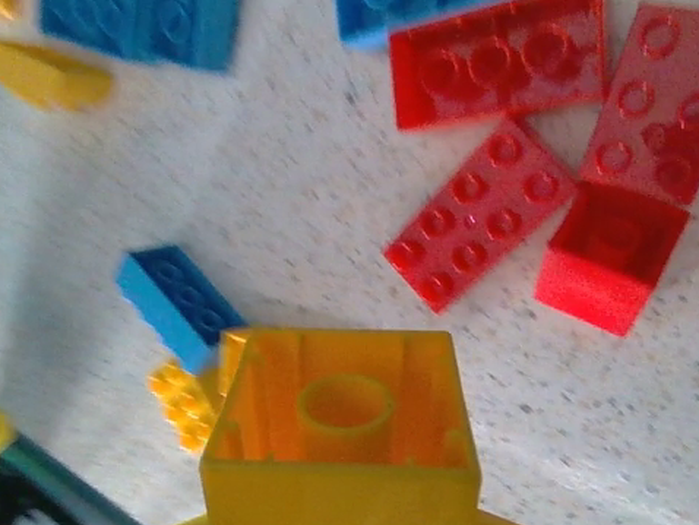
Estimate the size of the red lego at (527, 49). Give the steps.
Physical size ≈ 6.3 cm
Edges: (393, 72), (603, 37)
Size in pixels = sqrt((603 - 393)^2 + (72 - 37)^2) = 213 px
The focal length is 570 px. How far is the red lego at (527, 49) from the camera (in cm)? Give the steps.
Depth = focal length * physical size / size in pixels = 570 * 6.3 / 213 = 16.9 cm
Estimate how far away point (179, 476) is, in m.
0.336
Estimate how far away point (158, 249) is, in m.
0.278
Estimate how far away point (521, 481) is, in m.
0.225
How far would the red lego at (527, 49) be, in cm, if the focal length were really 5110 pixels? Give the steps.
Depth = focal length * physical size / size in pixels = 5110 * 6.3 / 213 = 151.1 cm
